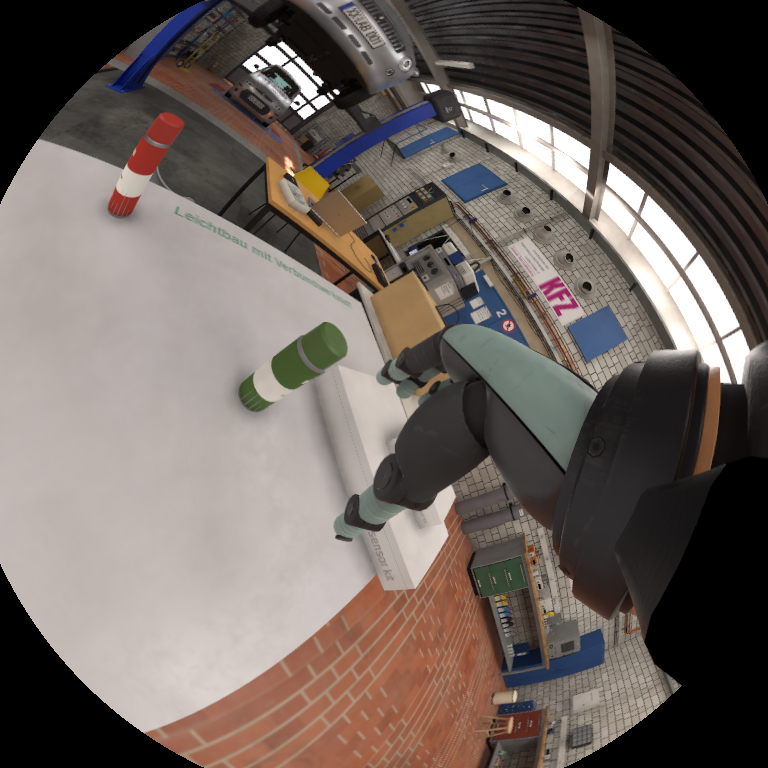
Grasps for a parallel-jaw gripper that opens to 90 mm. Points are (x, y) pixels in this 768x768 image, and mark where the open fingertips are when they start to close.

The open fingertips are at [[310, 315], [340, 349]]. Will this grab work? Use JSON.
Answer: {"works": false, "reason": "slips"}

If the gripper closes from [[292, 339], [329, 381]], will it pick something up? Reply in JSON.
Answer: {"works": false, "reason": "slips"}

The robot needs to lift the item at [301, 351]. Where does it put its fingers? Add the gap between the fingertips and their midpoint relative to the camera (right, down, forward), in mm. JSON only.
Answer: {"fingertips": [[304, 326], [334, 371]], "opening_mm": 79, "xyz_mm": [-94, -50, 363]}

